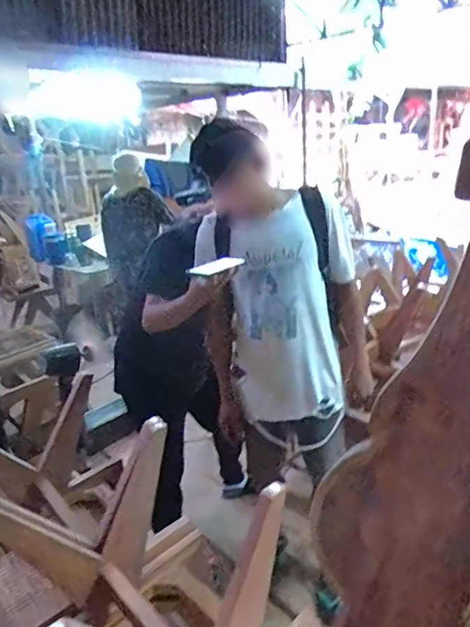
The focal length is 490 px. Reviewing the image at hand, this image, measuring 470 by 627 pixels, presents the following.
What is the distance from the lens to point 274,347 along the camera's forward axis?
144.1cm

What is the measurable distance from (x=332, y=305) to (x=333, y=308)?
0.044 ft

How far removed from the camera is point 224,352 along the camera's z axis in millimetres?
1743

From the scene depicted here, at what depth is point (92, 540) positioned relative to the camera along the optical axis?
1288 millimetres

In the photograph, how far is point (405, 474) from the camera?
0.35 m

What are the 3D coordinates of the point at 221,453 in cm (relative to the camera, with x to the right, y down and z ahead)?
(-5.5, 59.5, 210.8)

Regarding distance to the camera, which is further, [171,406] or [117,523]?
[171,406]

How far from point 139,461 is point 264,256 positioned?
0.65 metres

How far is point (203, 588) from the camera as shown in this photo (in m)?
1.27

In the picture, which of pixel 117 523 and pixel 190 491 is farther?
pixel 190 491

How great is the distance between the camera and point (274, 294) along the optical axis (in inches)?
54.46

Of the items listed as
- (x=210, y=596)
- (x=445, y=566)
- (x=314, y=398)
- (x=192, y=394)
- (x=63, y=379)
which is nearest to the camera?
(x=445, y=566)

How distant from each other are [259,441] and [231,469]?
0.18 meters

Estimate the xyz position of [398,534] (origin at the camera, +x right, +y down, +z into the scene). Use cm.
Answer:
(11.9, 16.1, 35.8)

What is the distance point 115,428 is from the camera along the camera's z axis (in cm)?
265.5

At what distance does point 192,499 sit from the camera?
231.8 cm

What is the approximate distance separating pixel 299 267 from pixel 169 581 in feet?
2.93

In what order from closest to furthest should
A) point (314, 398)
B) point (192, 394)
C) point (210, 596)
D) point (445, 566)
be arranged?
1. point (445, 566)
2. point (210, 596)
3. point (314, 398)
4. point (192, 394)

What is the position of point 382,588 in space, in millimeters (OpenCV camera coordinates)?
(110, 204, 366)

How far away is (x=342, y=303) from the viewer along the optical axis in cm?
146.3

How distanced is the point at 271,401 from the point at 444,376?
1198mm

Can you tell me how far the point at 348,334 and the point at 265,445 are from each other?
851 mm

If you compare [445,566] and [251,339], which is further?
[251,339]
